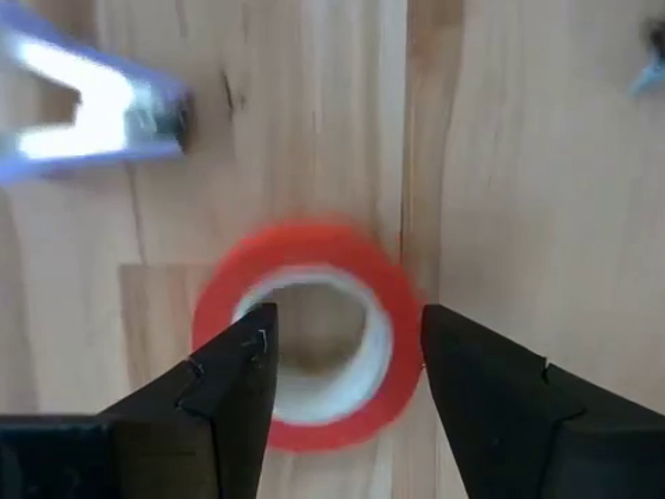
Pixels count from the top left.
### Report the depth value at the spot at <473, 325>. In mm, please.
It's about 93 mm away.

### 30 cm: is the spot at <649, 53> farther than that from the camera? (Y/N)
N

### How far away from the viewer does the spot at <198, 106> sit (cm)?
That's 13.4 cm.

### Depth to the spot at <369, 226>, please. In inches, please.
Around 5.6 in.

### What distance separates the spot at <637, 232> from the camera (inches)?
5.7 in.

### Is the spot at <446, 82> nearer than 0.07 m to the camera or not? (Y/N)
N

